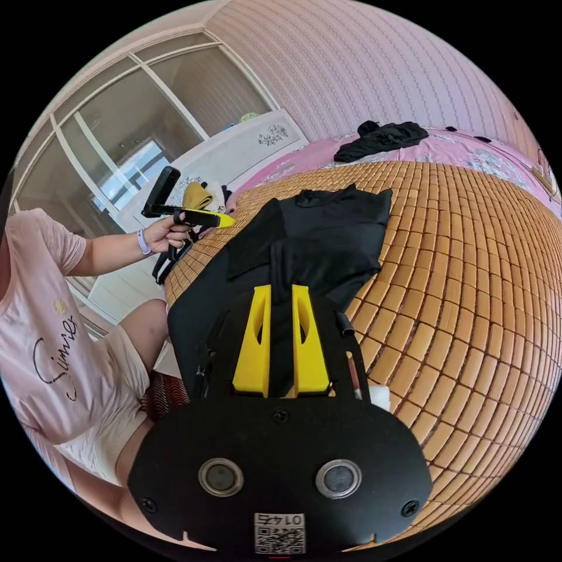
Operator: What distance separates the surface at <407, 211> from the camera? I need it in inches. Leave out the unit.
Robot: 8.6
Operator: What's the range from the camera to the surface at <419, 304>? I need it in inches. Leave out the unit.
Robot: 5.4
Operator: The surface at <202, 412> and the surface at <195, 247>: which is further from the camera?
Robot: surface at <195, 247>
Operator: What's the distance from my viewpoint to the surface at <191, 369>? I need it in inches. Leave out the unit.
Robot: 9.5
Operator: The surface at <376, 182> is how far from the camera? I need it in inches. Leave out the unit.
Robot: 12.4
